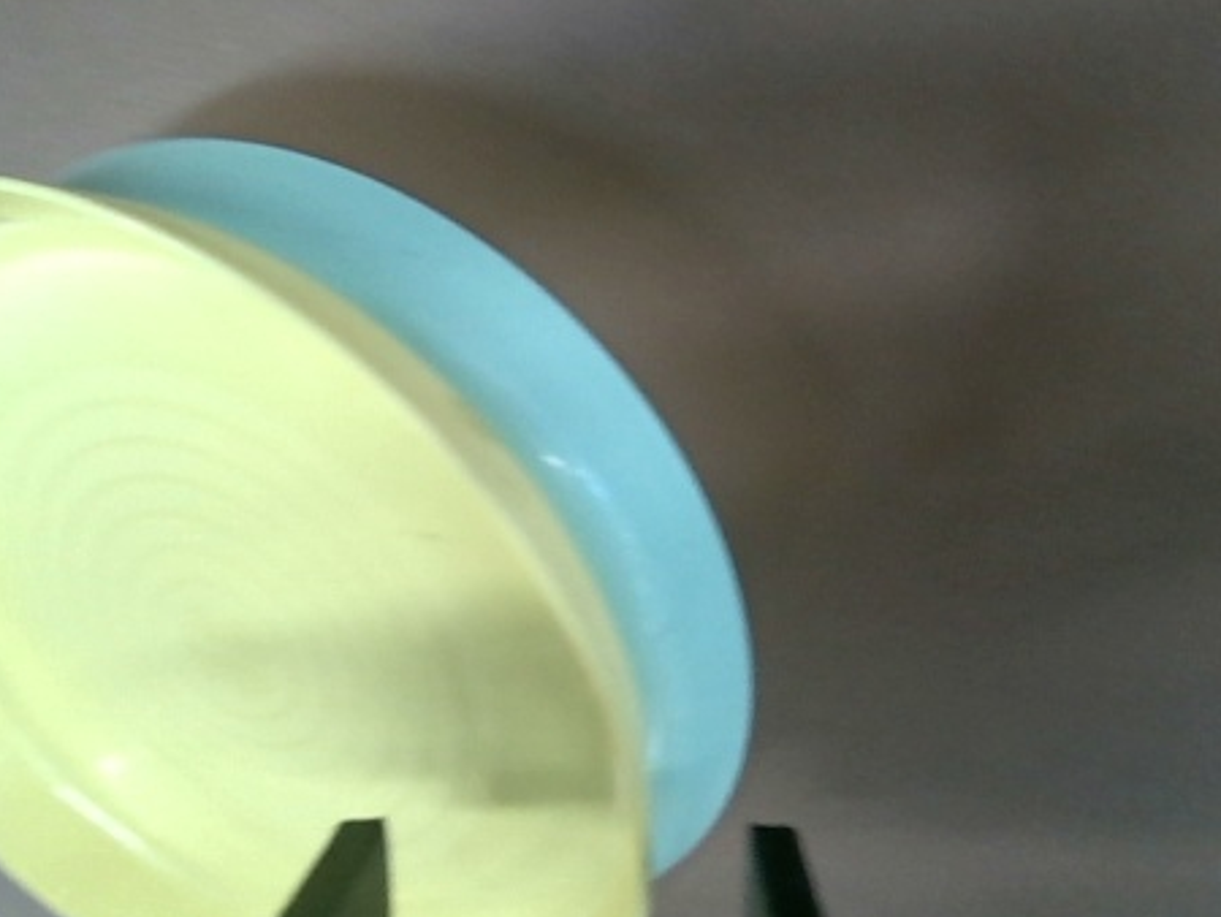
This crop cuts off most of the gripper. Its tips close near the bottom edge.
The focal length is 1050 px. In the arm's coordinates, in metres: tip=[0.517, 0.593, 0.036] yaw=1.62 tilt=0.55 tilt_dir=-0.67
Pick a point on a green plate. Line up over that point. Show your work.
Green plate: at (202, 546)
Where the gripper would land: (606, 816)
Error right in the picture ≈ -0.076 m
Error up in the picture ≈ 0.036 m
Picture right, in the arm's axes = (cos(yaw), sin(yaw)) = (cos(1.62), sin(1.62)) = (-0.049, 0.999)
Picture up, in the arm's axes = (-sin(yaw), cos(yaw)) = (-0.999, -0.049)
Move = error right × picture right + error up × picture up = -0.076 × (-0.049, 0.999) + 0.036 × (-0.999, -0.049) = (-0.032, -0.078) m
Goal = tip + move = (0.517, 0.593) + (-0.032, -0.078) = (0.485, 0.515) m
Distance to move = √((-0.032)² + (-0.078)²) = 0.084 m
Lined up before moving (within 0.02 m)? 0.084 ≥ 0.02, so no
